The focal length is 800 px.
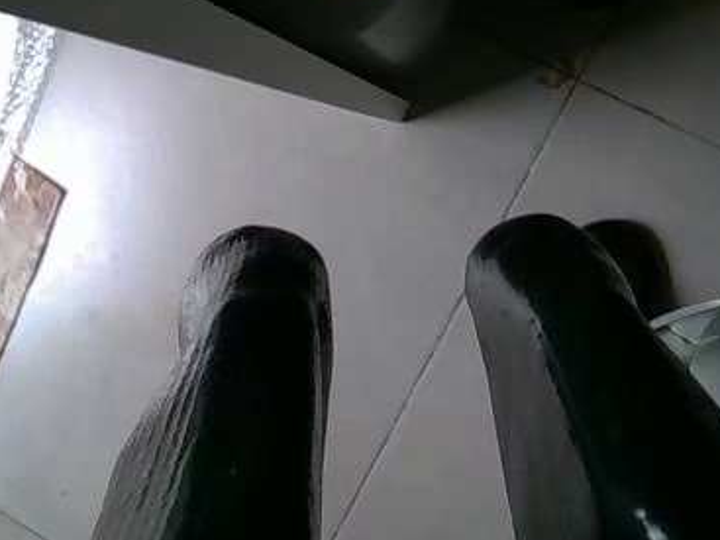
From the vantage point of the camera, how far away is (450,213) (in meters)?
0.628

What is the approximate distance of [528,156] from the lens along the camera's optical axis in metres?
0.609

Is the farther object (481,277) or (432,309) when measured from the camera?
(432,309)

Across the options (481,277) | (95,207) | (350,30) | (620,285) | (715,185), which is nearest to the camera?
(620,285)

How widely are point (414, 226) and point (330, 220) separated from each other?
6.8cm

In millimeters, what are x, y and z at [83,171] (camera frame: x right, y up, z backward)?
(-239, 86, -685)

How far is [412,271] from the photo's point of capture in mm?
642

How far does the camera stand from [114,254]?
2.270 feet

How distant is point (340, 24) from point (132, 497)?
0.360 m

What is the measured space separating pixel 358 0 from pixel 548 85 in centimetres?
25.3

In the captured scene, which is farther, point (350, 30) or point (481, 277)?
point (350, 30)

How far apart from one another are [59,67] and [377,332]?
35.3 centimetres

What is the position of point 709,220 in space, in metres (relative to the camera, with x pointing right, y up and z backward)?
(0.257, 0.037, -0.590)

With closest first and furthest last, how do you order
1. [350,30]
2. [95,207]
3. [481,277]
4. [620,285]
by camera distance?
1. [620,285]
2. [481,277]
3. [350,30]
4. [95,207]

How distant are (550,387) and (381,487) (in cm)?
62.9

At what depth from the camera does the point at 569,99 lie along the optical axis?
597mm

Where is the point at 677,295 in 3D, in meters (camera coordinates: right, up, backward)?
(0.239, -0.018, -0.606)

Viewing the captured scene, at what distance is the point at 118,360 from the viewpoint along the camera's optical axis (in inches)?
27.96

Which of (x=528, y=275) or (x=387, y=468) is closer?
(x=528, y=275)

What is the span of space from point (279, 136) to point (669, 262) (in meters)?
0.317

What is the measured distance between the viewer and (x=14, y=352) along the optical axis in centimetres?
73.2

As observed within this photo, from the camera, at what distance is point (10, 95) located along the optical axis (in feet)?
2.246

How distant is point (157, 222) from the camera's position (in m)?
0.678
